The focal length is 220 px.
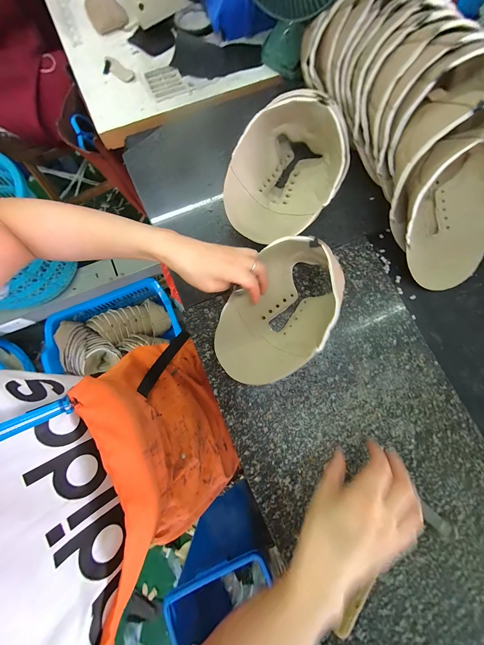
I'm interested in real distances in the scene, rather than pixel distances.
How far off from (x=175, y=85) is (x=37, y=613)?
2.477 feet

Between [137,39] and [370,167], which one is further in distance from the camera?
[137,39]

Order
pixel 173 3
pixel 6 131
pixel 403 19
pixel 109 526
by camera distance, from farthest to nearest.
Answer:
pixel 6 131 → pixel 173 3 → pixel 403 19 → pixel 109 526

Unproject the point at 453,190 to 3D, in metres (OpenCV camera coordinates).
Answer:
(0.340, -0.214, 0.359)

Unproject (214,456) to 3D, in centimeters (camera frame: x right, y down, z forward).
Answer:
(-5.0, 24.8, 41.4)

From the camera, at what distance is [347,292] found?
14.69 inches

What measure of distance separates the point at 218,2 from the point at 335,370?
0.725 m

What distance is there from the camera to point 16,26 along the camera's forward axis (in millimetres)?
561

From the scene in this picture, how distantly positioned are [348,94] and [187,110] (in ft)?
1.022

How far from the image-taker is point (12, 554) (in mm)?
142

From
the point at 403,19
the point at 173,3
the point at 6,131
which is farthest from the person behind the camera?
the point at 6,131

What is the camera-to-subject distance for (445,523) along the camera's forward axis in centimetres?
29.3

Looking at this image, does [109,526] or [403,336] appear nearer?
[109,526]

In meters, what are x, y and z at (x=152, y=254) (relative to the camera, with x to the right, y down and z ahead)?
(-0.107, -0.082, 0.266)

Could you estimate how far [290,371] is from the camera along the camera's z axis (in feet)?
0.976

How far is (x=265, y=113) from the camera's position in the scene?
0.325 meters

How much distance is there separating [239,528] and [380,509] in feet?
2.934

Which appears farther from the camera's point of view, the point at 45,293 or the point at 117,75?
the point at 45,293

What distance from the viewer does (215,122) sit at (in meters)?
0.434

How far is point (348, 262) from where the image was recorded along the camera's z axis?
1.256 ft

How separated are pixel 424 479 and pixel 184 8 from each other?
0.962m

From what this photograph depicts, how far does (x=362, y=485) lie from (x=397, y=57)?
1.706 ft

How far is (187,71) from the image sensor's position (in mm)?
472
